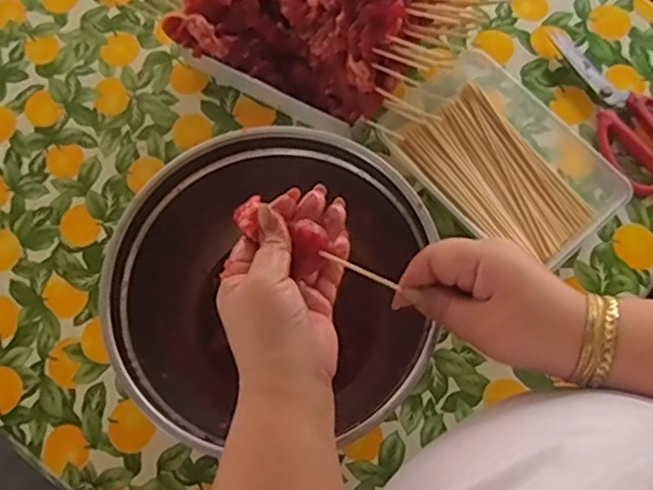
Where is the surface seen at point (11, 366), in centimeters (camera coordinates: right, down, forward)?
(-31.8, 12.2, 65.2)

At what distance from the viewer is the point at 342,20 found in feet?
2.042

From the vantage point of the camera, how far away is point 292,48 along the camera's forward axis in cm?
69.8

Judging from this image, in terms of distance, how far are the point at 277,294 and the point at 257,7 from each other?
402mm

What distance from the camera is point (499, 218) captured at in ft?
2.135

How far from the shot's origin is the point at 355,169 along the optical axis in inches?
22.19

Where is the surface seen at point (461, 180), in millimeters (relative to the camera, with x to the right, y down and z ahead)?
(140, -67, 663)

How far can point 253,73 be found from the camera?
2.266 ft

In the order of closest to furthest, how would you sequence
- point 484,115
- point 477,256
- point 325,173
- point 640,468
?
point 640,468 → point 477,256 → point 325,173 → point 484,115

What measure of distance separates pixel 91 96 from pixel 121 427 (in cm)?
37.5

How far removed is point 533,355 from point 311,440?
14.4cm

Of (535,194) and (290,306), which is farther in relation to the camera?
(535,194)

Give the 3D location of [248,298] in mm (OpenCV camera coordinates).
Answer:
(-49, 34, 404)

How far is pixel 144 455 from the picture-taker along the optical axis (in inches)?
24.45

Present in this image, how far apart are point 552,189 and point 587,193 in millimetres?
44

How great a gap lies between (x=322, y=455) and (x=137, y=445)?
308 mm

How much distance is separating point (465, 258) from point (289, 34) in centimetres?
39.3

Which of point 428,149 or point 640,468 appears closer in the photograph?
point 640,468

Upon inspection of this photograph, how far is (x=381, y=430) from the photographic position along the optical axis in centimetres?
62.0

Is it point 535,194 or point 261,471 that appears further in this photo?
point 535,194

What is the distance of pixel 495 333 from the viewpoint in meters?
0.394

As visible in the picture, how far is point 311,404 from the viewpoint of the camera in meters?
0.389

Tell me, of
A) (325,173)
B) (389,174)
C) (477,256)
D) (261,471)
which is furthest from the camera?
(325,173)
